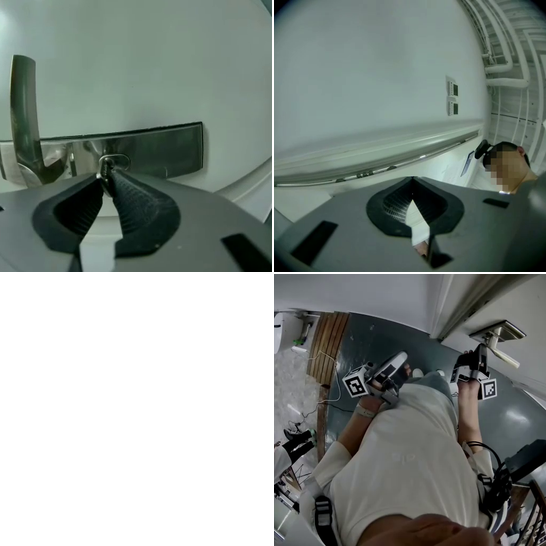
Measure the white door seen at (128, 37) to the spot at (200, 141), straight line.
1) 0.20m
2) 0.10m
1)
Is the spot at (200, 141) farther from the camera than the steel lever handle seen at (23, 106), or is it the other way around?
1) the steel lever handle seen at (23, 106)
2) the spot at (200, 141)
2)
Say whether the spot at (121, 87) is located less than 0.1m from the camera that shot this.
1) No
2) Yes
1)
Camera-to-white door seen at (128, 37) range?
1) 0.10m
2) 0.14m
2)
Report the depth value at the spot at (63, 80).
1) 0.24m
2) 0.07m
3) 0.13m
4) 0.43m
3)
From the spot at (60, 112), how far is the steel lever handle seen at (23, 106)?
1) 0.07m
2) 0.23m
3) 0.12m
1)
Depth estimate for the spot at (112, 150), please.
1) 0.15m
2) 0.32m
1)
